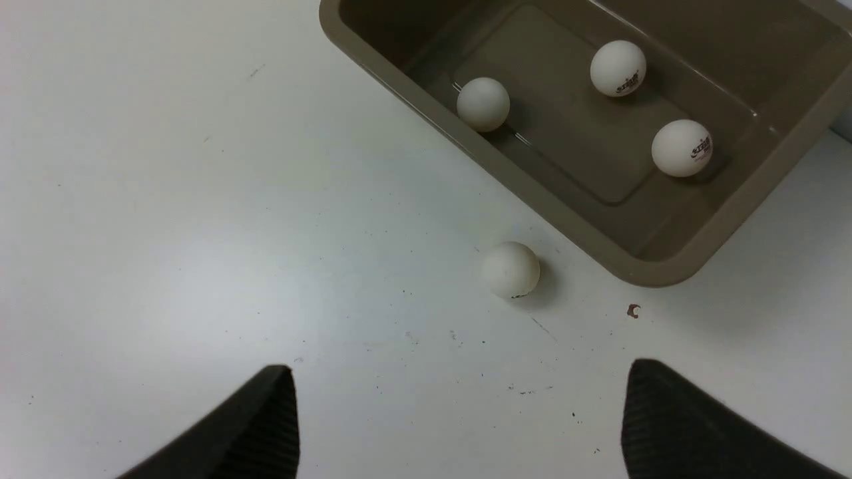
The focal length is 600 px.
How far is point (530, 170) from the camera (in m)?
0.465
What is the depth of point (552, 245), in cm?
44.7
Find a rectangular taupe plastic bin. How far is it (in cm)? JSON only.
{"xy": [749, 57], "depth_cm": 43.4}
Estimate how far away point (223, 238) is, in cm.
47.1
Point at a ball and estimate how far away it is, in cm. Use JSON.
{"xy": [616, 70], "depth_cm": 44.8}
